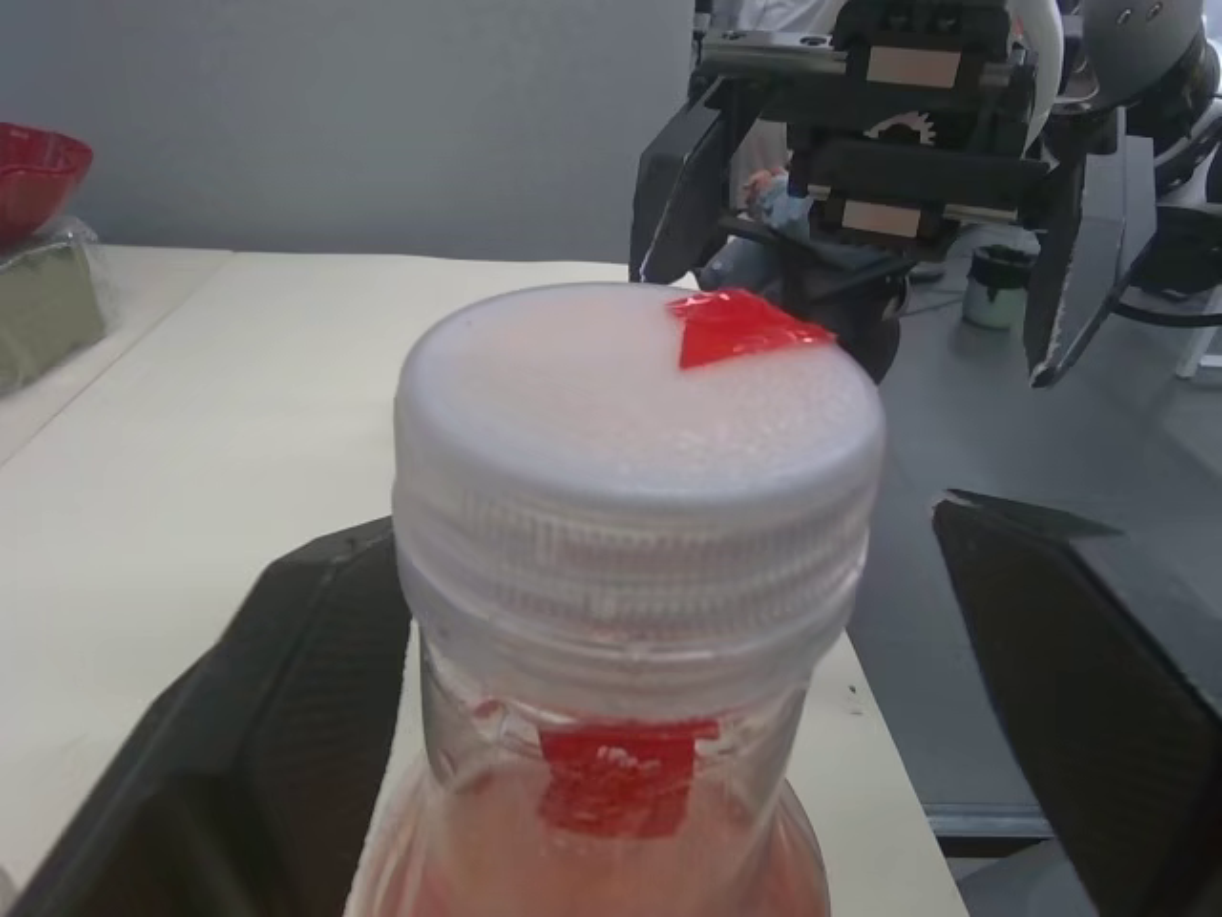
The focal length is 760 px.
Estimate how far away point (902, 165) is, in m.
0.193
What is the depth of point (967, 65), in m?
0.172
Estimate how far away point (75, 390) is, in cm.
43.2
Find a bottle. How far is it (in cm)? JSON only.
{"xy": [638, 469], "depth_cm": 5.7}
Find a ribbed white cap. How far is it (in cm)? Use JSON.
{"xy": [631, 533], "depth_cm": 5.6}
